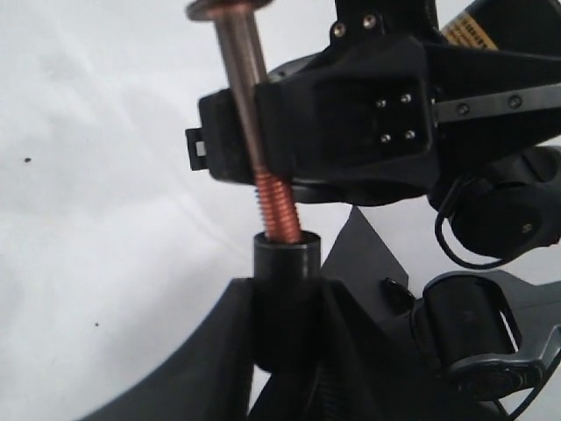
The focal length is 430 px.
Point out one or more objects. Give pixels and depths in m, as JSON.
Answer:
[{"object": "short black sleeve", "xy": [287, 261], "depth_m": 0.102}, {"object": "copper-coloured bolt", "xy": [239, 97], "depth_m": 0.102}]

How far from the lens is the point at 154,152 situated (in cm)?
39.2

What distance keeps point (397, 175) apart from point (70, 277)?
225 millimetres

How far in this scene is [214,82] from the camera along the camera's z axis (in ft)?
1.810

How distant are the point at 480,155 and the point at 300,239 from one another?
0.079 m

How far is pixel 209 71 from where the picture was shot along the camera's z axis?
0.559 metres

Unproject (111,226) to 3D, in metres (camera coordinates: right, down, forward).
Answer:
(-0.122, 0.025, 0.314)

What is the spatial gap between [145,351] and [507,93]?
0.253m

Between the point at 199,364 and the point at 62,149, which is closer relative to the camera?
the point at 199,364

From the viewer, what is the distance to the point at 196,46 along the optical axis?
0.567m

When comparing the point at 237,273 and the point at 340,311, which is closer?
the point at 340,311

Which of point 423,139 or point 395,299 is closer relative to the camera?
point 423,139

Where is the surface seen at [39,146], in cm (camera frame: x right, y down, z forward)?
(-16.9, -3.2, 30.4)

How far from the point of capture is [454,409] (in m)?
0.061

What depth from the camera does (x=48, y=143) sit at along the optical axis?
31.1 cm

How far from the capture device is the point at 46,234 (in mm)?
274

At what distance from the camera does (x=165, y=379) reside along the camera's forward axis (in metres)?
0.070
